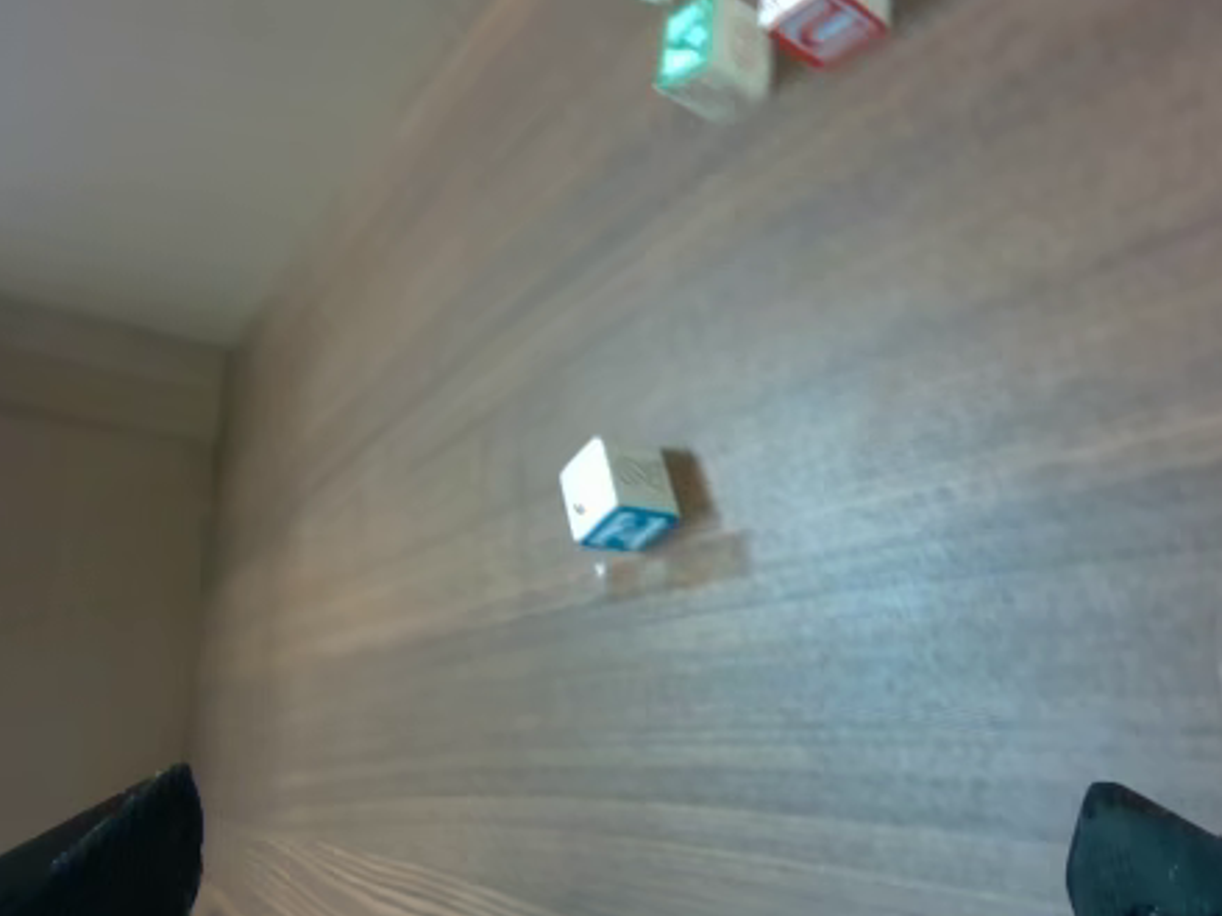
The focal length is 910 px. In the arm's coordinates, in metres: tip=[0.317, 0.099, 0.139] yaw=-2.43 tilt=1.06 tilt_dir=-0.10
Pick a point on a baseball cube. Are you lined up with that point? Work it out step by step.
Baseball cube: at (619, 494)
Where the gripper would land, going straight down: (1204, 781)
Gap right in the image ≈ -0.168 m
Gap up in the image ≈ 0.090 m
Image right, in the arm's axes = (cos(yaw), sin(yaw)) = (cos(-2.43), sin(-2.43)) = (-0.757, -0.653)
Image up, in the arm's axes = (-sin(yaw), cos(yaw)) = (0.653, -0.757)
Move = gap right · image right + gap up · image up = -0.168 · (-0.757, -0.653) + 0.090 · (0.653, -0.757) = (0.186, 0.042) m
New position = tip + move = (0.317, 0.099) + (0.186, 0.042) = (0.503, 0.141) m
Length of the move = √(0.186² + 0.042²) = 0.191 m
Lined up (within 0.02 m)? 0.191 ≥ 0.02, so no
